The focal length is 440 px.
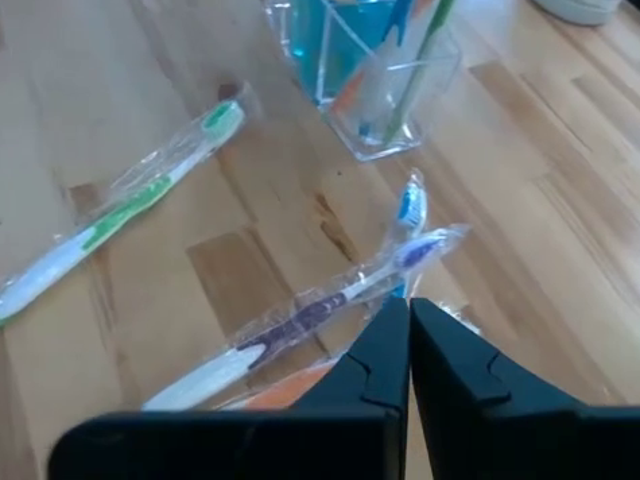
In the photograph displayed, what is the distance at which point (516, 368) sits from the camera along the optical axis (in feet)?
0.216

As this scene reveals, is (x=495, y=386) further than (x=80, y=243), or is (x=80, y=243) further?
(x=80, y=243)

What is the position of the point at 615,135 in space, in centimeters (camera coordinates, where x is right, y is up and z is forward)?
(24.7, 8.7, 33.6)

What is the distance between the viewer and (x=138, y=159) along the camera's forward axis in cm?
27.1

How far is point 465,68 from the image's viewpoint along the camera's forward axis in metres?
0.354

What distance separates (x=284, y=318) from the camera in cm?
22.9

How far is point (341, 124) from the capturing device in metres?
0.304

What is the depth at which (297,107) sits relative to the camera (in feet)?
1.009

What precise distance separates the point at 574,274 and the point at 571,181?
0.081 metres

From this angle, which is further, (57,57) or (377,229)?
(57,57)

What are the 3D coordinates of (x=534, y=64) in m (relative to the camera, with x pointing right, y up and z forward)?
(0.193, 0.159, 0.371)

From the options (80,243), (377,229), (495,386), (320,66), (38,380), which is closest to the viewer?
(495,386)

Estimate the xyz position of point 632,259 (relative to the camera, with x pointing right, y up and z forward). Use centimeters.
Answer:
(21.2, -1.3, 27.2)

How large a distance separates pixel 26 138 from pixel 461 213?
26.4cm

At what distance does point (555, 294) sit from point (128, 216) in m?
0.250

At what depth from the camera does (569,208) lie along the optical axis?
11.39 inches

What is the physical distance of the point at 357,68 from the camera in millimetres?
280

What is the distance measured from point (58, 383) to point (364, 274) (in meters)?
0.150

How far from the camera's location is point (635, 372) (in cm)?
23.2

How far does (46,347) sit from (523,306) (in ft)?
0.808

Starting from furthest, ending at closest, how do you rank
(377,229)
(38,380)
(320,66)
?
1. (320,66)
2. (377,229)
3. (38,380)

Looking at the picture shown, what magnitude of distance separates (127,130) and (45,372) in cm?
14.6

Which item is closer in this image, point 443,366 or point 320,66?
point 443,366
